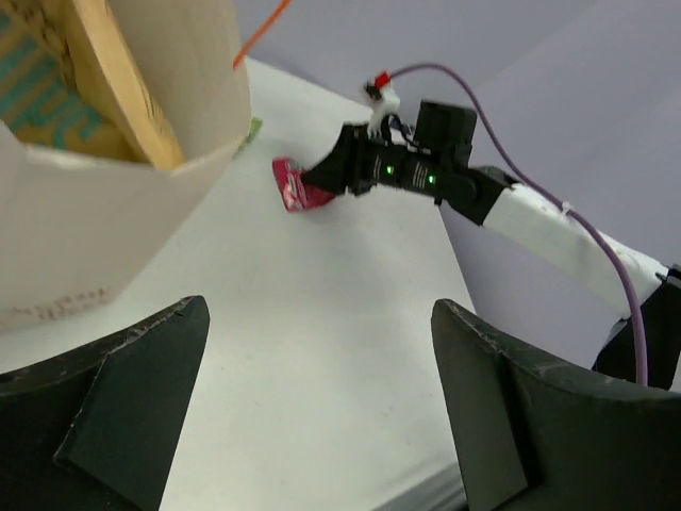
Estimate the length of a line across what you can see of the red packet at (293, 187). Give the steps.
True span ≈ 8.3 cm
Opposite edges: (273, 170), (316, 207)
Span in pixels = √((316 - 273)² + (207 - 170)²) = 57 px
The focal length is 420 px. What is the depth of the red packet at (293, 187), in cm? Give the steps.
Depth = focal length × true span / span in pixels = 420 × 8.3 / 57 = 61.2 cm
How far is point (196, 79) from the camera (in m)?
0.28
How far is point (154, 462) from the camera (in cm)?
10.9
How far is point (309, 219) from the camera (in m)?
0.64
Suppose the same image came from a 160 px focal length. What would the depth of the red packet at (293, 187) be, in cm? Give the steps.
Depth = focal length × true span / span in pixels = 160 × 8.3 / 57 = 23.3 cm
